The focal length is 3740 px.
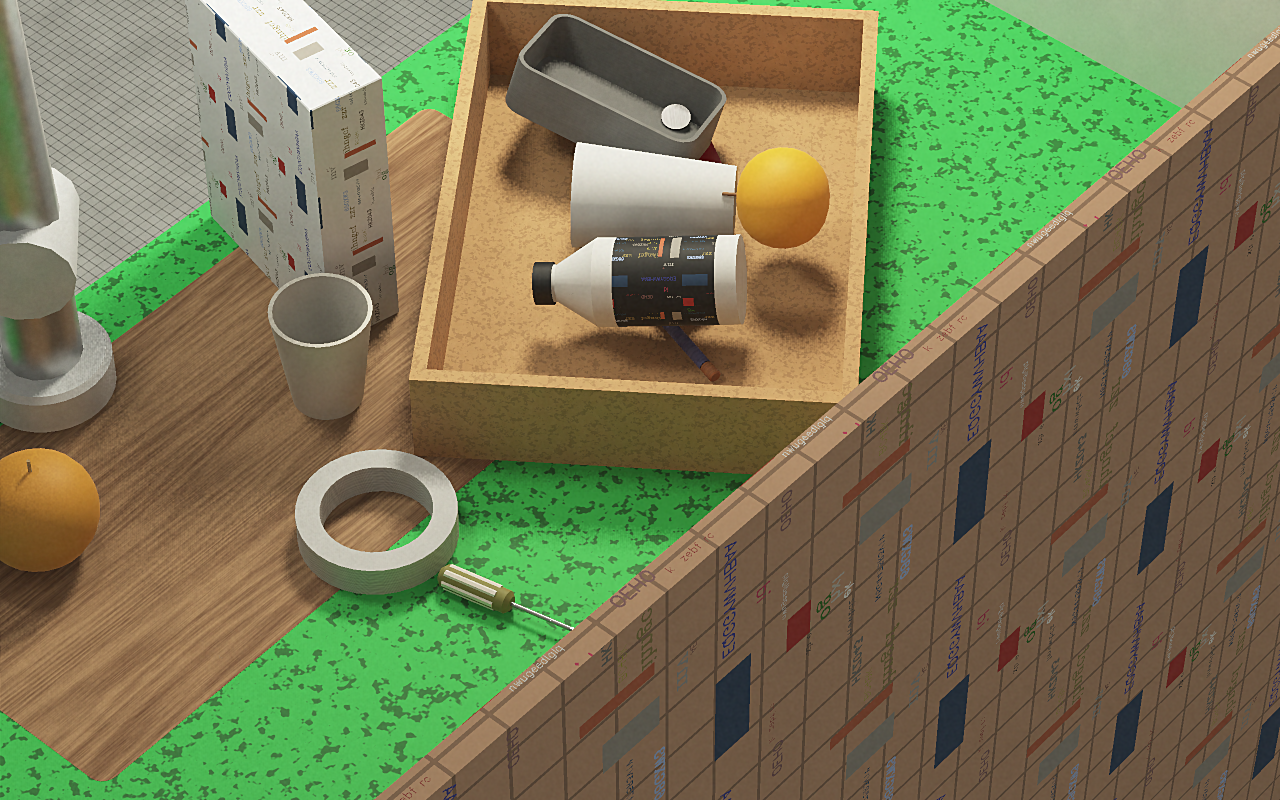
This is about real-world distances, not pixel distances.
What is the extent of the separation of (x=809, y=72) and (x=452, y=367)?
387 millimetres

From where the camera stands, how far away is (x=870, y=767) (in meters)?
2.351

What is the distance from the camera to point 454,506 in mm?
2493

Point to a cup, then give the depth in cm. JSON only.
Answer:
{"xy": [323, 342], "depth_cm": 259.6}

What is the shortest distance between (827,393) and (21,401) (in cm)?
55.0

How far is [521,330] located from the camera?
2635 mm

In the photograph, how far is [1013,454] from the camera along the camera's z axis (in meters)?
2.278

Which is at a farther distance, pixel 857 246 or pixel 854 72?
pixel 854 72

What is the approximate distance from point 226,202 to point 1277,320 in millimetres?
749

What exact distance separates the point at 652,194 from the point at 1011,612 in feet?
1.410

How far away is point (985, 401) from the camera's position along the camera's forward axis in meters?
2.206

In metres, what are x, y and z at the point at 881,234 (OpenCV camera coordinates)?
(0.175, -0.120, 2.705)

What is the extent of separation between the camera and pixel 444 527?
2480 mm

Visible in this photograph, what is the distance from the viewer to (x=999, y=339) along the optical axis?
2.177 metres

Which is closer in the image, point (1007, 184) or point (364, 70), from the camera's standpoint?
point (364, 70)

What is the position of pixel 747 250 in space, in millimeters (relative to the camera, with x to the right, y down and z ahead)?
(77, -108, 2690)

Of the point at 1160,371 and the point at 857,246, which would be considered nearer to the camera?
the point at 1160,371

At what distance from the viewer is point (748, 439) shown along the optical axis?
8.266 ft
